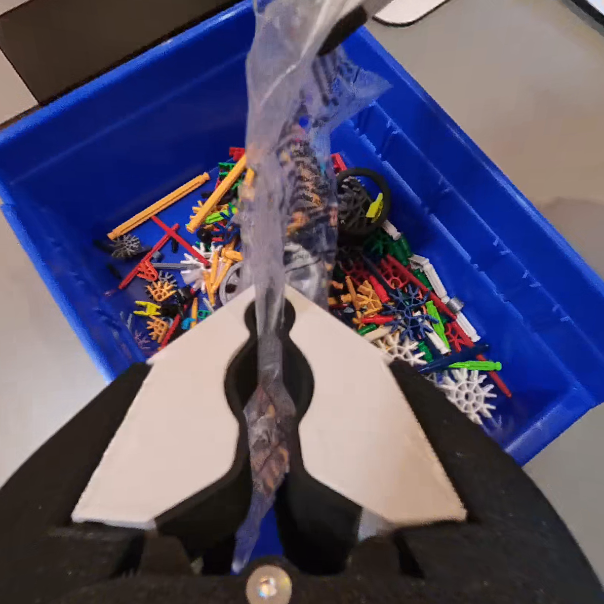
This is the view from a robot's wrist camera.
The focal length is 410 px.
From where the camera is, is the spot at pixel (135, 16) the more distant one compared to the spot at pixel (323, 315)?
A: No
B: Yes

B

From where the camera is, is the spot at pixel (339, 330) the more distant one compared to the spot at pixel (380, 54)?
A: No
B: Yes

A

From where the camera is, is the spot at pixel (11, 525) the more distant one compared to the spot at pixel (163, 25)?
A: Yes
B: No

B

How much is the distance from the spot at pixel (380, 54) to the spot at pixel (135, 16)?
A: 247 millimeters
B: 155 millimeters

A

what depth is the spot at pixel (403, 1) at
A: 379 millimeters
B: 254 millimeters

A

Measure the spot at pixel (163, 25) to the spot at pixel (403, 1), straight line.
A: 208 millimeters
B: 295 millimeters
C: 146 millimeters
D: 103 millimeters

A

